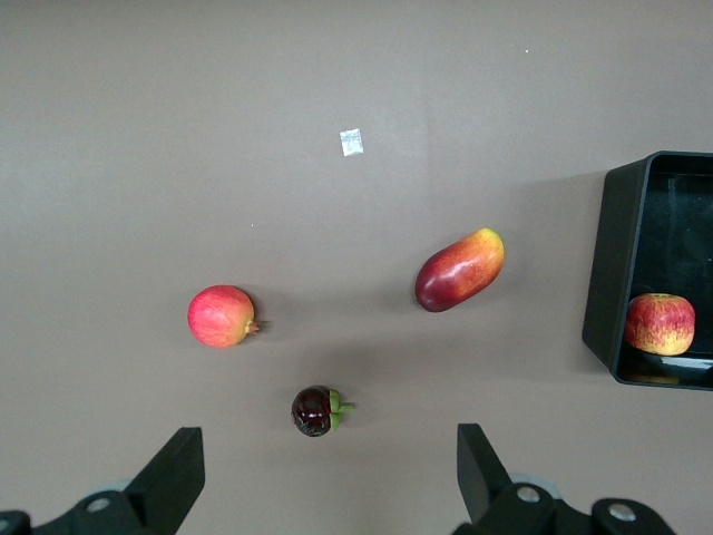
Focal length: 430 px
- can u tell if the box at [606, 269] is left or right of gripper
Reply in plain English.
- In this image, the box at [606, 269] sits on the gripper's right.
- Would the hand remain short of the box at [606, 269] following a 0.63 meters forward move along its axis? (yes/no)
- no
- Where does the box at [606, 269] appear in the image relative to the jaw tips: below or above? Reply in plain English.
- In the image, the box at [606, 269] is above the jaw tips.
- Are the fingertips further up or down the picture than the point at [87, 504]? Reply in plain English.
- The fingertips are further up in the picture.
